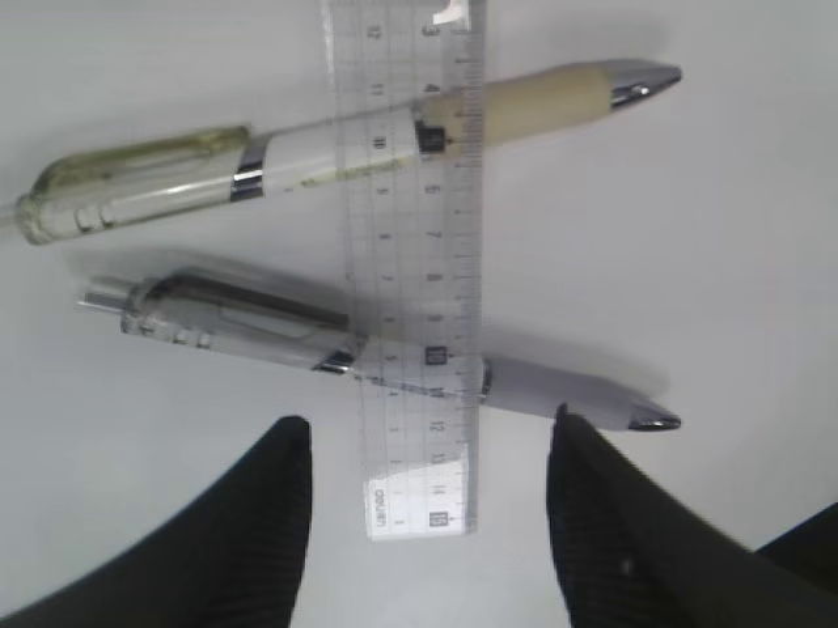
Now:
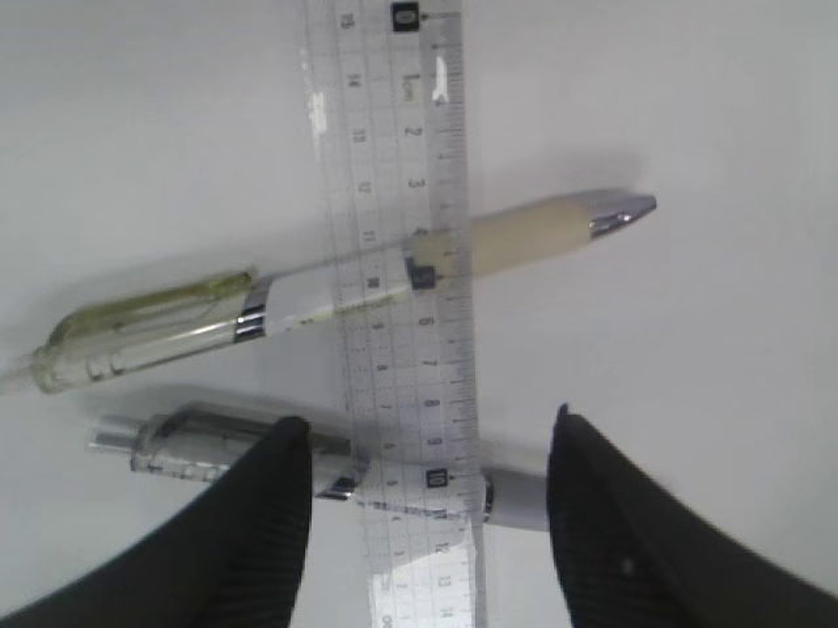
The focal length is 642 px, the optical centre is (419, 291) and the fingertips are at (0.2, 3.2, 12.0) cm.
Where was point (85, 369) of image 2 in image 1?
[74, 220]
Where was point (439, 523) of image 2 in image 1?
[435, 402]
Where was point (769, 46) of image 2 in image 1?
out of view
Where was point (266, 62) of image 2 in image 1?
out of view
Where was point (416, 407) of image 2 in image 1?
[418, 281]
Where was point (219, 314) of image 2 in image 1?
[214, 170]
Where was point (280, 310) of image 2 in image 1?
[280, 169]
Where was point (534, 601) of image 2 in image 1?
[524, 483]
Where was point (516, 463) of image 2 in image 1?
[516, 347]
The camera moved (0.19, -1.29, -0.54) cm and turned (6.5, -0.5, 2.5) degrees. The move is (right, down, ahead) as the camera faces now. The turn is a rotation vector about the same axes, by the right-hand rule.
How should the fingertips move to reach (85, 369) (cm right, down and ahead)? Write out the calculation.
Same point in image 1: (74, 220)
Lens distortion: small
Without the rotation = (74, 220) rotated by (-6.5, 0.5, -2.5) degrees = (82, 308)
Disparity in y = 308 - 369 = -61 px
Pixels from centre = 308 - 291 = 17 px
Depth = (focal length * move down - pixels from centre * move ahead) / disparity = (642 * (-1.29) - 17 * (-0.54)) / (-61) = (-828.18 - (-9.18)) / (-61) = -819 / (-61) = 13.4 cm
Right of the camera = (x - centre x) * depth / focal length = (85 - 419) * 13.4 / 642 = -7.0 cm
Down from the camera = (y - centre y) * depth / focal length = (369 - 291) * 13.4 / 642 = 1.6 cm
From the fingertips = (right, down, depth) - fingertips = (-7.0, 1.6, 13.4) - (0.2, 3.2, 12.0) = (-7.2, -1.6, 1.4) cm
Between the fingers? no
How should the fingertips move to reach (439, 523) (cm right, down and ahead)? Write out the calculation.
Same point in image 1: (435, 402)
Lens distortion: small
Without the rotation = (435, 402) rotated by (-6.5, 0.5, -2.5) degrees = (448, 478)
Disparity in y = 478 - 523 = -45 px
Pixels from centre = 478 - 291 = 187 px
Depth = (focal length * move down - pixels from centre * move ahead) / disparity = (642 * (-1.29) - 187 * (-0.54)) / (-45) = (-828.18 - (-100.98)) / (-45) = -727.2 / (-45) = 16.2 cm
Right of the camera = (x - centre x) * depth / focal length = (439 - 419) * 16.2 / 642 = 0.5 cm
Down from the camera = (y - centre y) * depth / focal length = (523 - 291) * 16.2 / 642 = 5.9 cm
From the fingertips = (right, down, depth) - fingertips = (0.5, 5.9, 16.2) - (0.2, 3.2, 12.0) = (0.3, 2.7, 4.2) cm
Between the fingers? no
